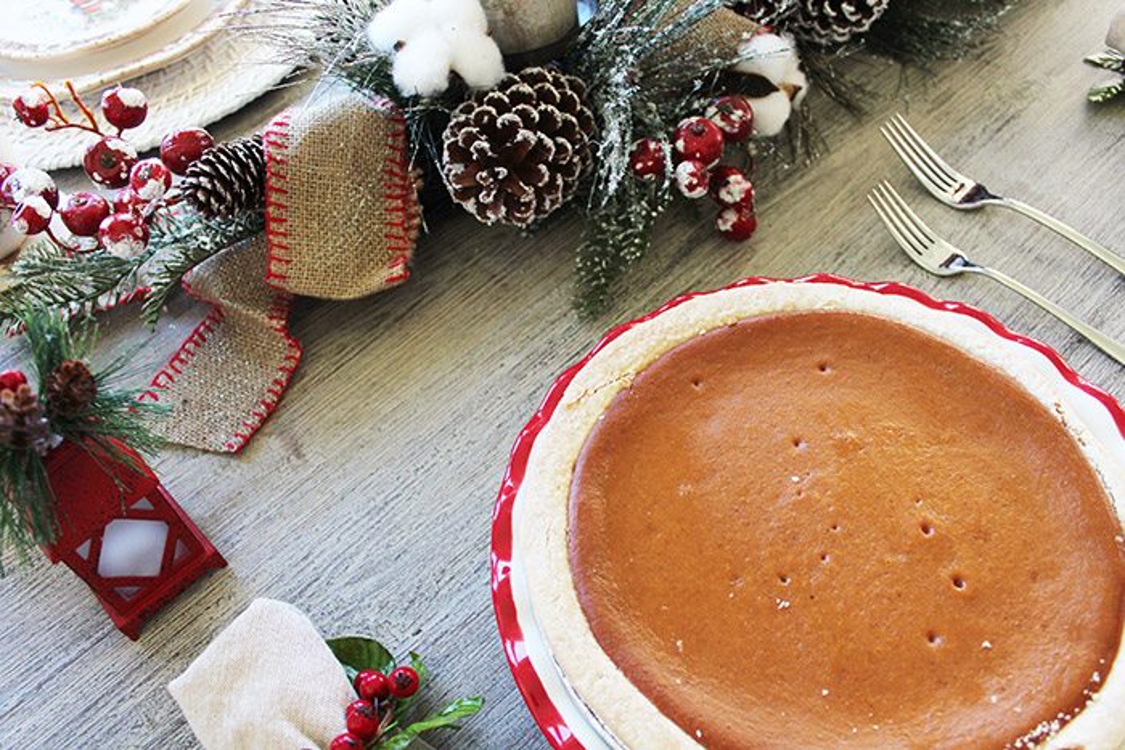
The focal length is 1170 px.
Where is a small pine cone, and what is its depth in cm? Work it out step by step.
Pixel: (519, 146)
Opposite edges: (466, 207), (577, 79)
Span in the image = √((577 - 466)² + (207 - 79)²) = 169 px
Real span ≈ 7.5 cm
Distance = focal length · real span / span in the image = 1170 · 7.5 / 169 = 51.9 cm
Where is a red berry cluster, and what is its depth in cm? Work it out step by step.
Pixel: (706, 164)
Opposite edges: (683, 121), (749, 235)
Span in the image = √((749 - 683)² + (235 - 121)²) = 132 px
Real span ≈ 6.1 cm
Distance = focal length · real span / span in the image = 1170 · 6.1 / 132 = 54.1 cm
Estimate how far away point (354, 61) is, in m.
0.545
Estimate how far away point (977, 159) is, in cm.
58.0
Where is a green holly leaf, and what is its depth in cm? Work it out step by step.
Pixel: (362, 656)
Opposite edges: (325, 641), (420, 672)
Span in the image = √((420 - 325)² + (672 - 641)²) = 100 px
Real span ≈ 3.9 cm
Distance = focal length · real span / span in the image = 1170 · 3.9 / 100 = 45.6 cm
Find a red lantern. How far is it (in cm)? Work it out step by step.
Pixel: (124, 533)
Opposite edges: (58, 447), (172, 598)
Span in the image = √((172 - 58)² + (598 - 447)²) = 189 px
Real span ≈ 7.4 cm
Distance = focal length · real span / span in the image = 1170 · 7.4 / 189 = 45.8 cm
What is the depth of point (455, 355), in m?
0.541
